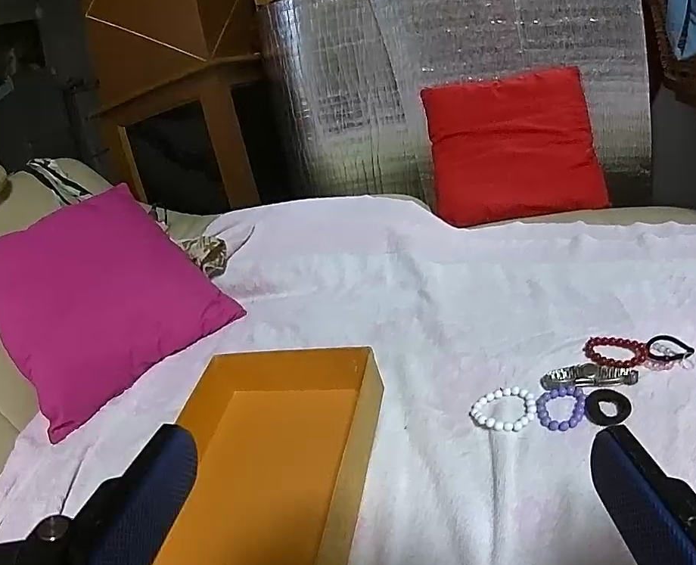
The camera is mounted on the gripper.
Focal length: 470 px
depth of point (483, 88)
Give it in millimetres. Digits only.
1039
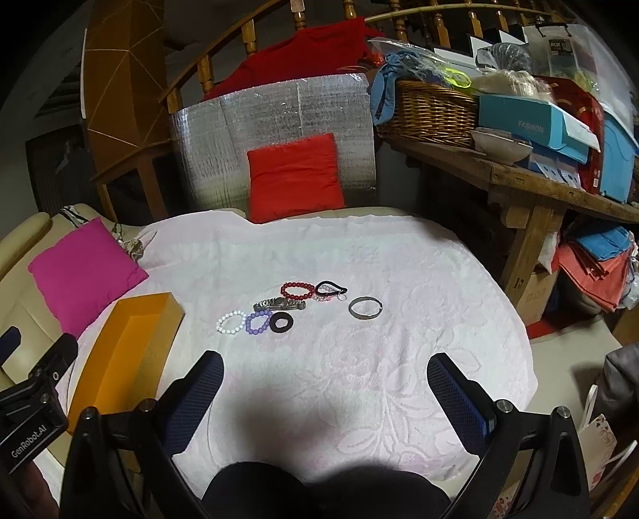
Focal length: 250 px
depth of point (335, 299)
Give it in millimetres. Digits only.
484
